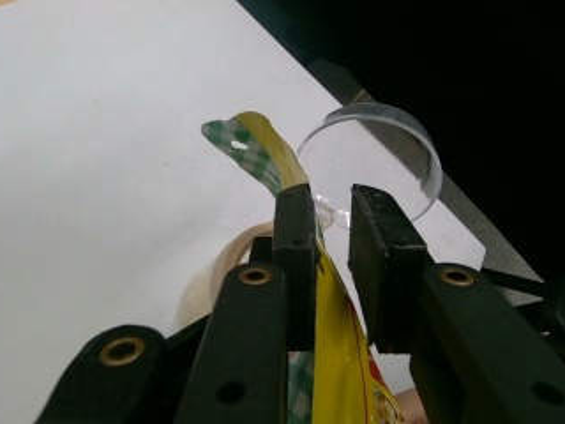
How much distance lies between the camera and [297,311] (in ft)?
0.265

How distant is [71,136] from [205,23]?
0.196 m

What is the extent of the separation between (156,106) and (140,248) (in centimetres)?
13.0

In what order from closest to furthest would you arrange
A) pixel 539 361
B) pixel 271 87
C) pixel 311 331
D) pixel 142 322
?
pixel 539 361, pixel 311 331, pixel 142 322, pixel 271 87

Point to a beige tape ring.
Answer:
(223, 253)

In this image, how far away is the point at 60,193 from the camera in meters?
0.273

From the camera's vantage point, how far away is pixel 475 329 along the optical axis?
0.059m

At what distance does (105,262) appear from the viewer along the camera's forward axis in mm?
269

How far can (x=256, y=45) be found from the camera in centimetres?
42.6

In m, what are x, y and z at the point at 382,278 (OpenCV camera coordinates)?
(0.021, 0.014, 0.079)

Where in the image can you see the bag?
(334, 354)

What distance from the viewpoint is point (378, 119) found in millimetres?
183

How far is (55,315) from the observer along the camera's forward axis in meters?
0.243

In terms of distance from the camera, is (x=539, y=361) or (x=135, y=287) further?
(x=135, y=287)

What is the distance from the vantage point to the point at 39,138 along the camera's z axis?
28.1 centimetres

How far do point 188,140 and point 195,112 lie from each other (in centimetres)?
3.2

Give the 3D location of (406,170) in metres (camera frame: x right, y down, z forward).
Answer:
(0.070, -0.023, 0.212)

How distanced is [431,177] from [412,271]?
0.138 meters

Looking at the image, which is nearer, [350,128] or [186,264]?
[350,128]
